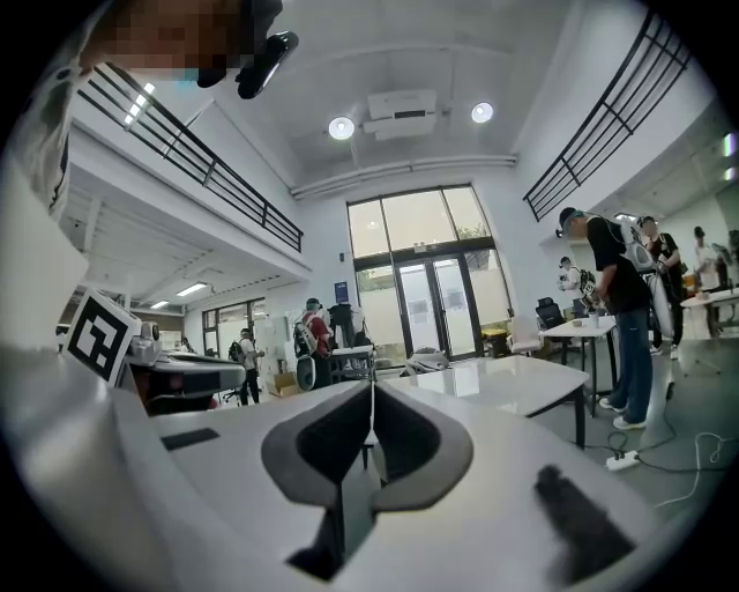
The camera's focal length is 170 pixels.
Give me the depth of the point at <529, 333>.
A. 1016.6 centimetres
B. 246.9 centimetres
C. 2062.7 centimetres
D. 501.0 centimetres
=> B
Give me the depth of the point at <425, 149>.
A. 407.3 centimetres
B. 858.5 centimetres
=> A
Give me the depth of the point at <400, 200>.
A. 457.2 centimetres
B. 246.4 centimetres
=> A
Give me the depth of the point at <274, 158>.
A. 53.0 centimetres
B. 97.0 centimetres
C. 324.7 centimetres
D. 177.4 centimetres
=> C
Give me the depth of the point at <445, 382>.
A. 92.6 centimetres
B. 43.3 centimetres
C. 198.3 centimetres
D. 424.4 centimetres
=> A
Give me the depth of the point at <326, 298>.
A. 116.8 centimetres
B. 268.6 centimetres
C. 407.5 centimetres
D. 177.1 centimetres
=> C
